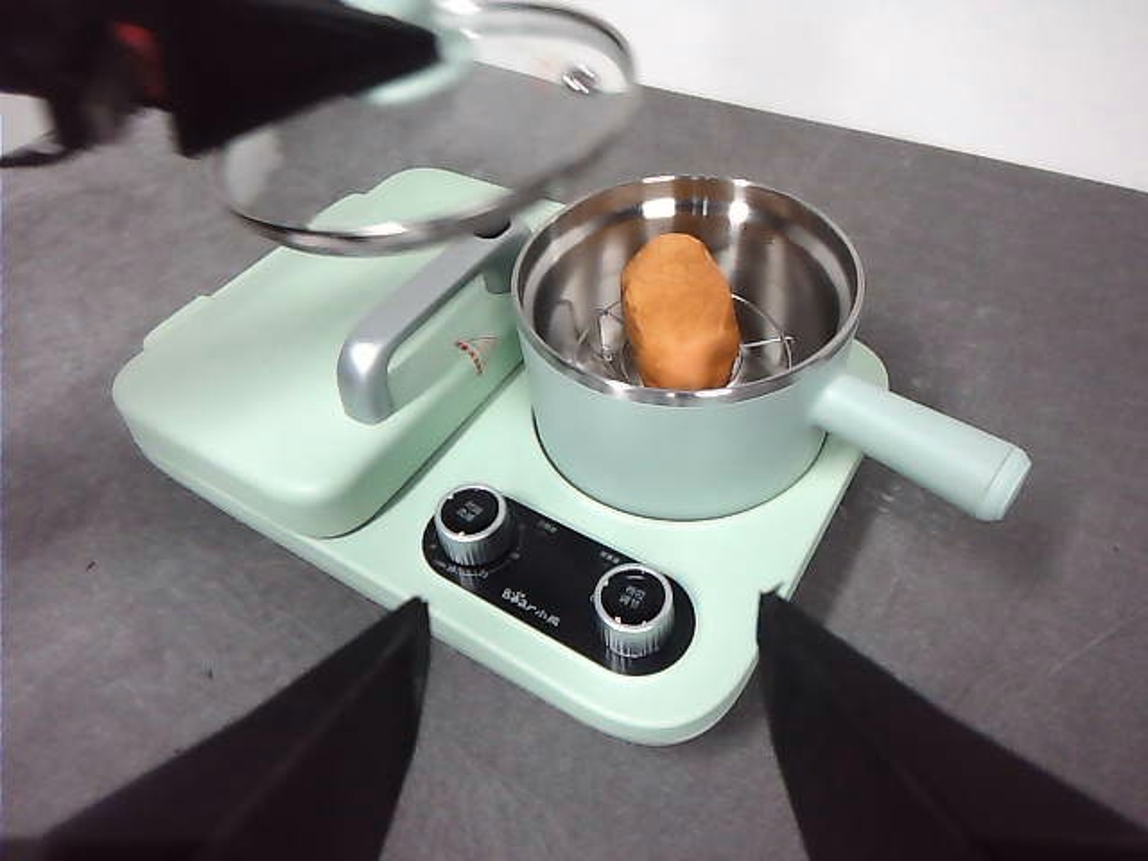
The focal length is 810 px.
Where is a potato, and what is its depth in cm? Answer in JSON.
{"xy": [680, 311], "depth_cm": 35.4}
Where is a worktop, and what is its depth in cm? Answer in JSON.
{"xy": [1005, 682], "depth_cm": 37.4}
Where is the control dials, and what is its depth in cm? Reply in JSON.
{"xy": [632, 612], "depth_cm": 32.9}
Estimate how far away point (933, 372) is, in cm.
50.8
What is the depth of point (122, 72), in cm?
26.1
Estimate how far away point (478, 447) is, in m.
0.416
